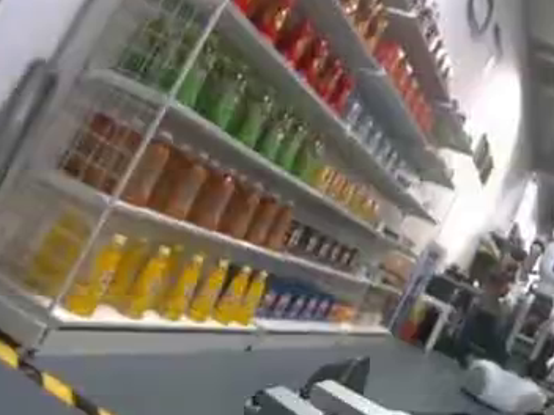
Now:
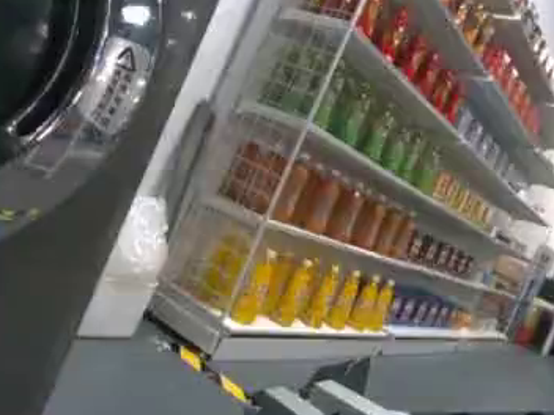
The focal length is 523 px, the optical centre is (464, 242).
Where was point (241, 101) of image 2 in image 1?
[90, 66]
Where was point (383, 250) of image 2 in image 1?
[256, 240]
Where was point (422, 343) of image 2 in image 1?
[297, 337]
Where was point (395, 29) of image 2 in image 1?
[278, 9]
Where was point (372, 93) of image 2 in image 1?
[248, 74]
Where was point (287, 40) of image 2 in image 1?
[149, 5]
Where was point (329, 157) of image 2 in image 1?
[196, 138]
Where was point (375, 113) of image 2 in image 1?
[252, 96]
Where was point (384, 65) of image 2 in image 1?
[264, 46]
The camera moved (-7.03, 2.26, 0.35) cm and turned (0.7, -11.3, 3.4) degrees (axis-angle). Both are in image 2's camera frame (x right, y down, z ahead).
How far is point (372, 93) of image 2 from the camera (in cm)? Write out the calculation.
Same point in image 1: (248, 74)
Lens distortion: small
With the camera's turn undone = (248, 74) rotated by (-0.7, 11.3, -3.4) degrees = (353, 100)
Parallax in x = 353 − 372 = -19 px
Pixels from centre = 353 − 464 = -111 px
Depth = (focal length × move right − pixels from centre × move ahead) ÷ parallax = (523 × (-7.03) − (-111) × 0.35) ÷ (-19) = (-3676.69 − (-38.85)) ÷ (-19) = -3637.84 ÷ (-19) = 191.5 cm
